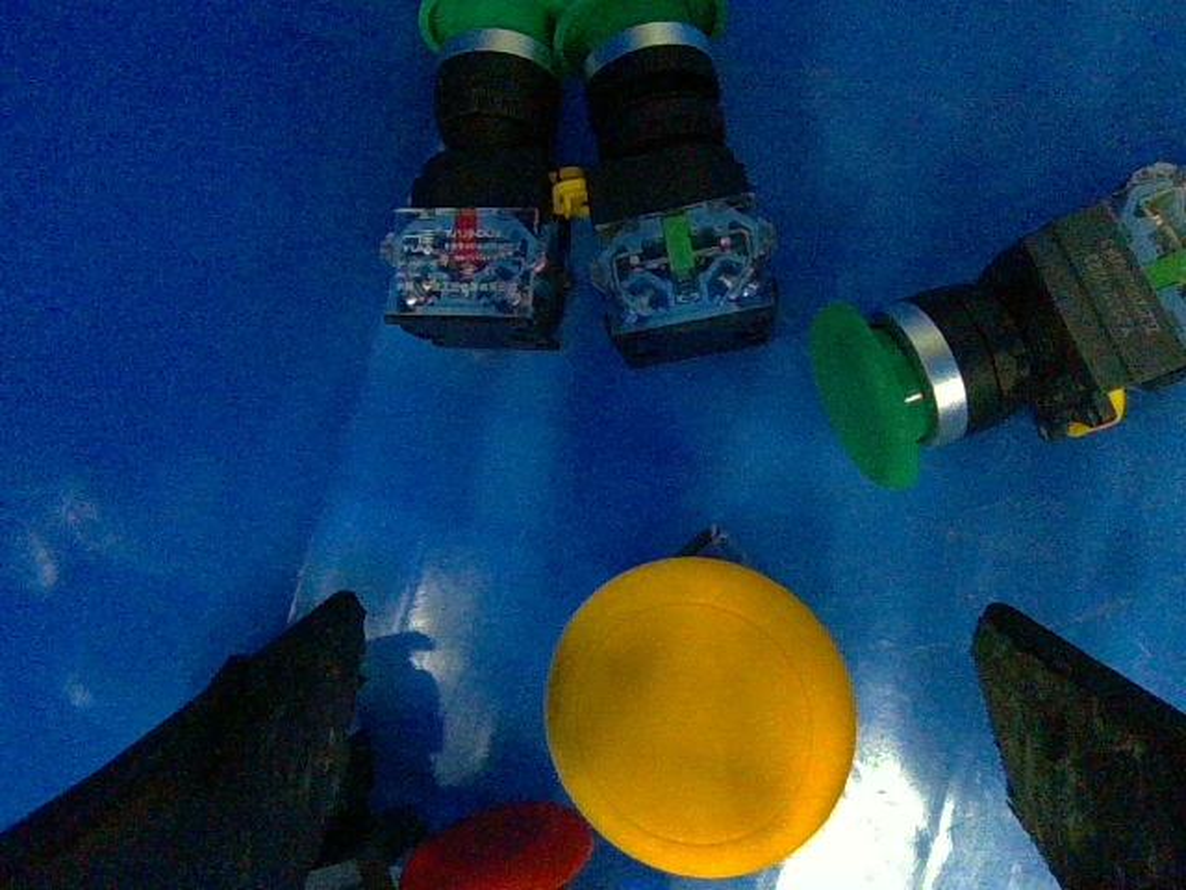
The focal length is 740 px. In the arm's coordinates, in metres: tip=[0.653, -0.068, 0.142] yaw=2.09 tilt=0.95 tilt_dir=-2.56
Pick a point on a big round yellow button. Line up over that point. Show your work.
Big round yellow button: pixel (701, 722)
Where the gripper would land: (657, 607)
Error right in the image ≈ 0.005 m
Error up in the image ≈ -0.016 m
Image right, in the arm's axes = (cos(yaw), sin(yaw)) = (cos(2.09), sin(2.09)) = (-0.496, 0.868)
Image up, in the arm's axes = (-sin(yaw), cos(yaw)) = (-0.868, -0.496)
Move = error right * image right + error up * image up = 0.005 * (-0.496, 0.868) + (-0.016) * (-0.868, -0.496) = (0.011, 0.012) m
New position = tip + move = (0.653, -0.068) + (0.011, 0.012) = (0.664, -0.056) m
Length of the move = sqrt(0.011^2 + 0.012^2) = 0.016 m
Lined up to begin with (within 0.02 m)? 0.016 < 0.02, so yes
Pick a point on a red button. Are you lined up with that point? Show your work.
Red button: pixel (499, 850)
Where the gripper would land: (657, 607)
Error right in the image ≈ -0.030 m
Error up in the image ≈ -0.034 m
Image right, in the arm's axes = (cos(yaw), sin(yaw)) = (cos(2.09), sin(2.09)) = (-0.496, 0.868)
Image up, in the arm's axes = (-sin(yaw), cos(yaw)) = (-0.868, -0.496)
Move = error right * image right + error up * image up = -0.030 * (-0.496, 0.868) + (-0.034) * (-0.868, -0.496) = (0.044, -0.009) m
New position = tip + move = (0.653, -0.068) + (0.044, -0.009) = (0.697, -0.077) m
Length of the move = sqrt(0.044^2 + (-0.009)^2) = 0.045 m
Lined up (within 0.02 m)? 0.045 >= 0.02, so no
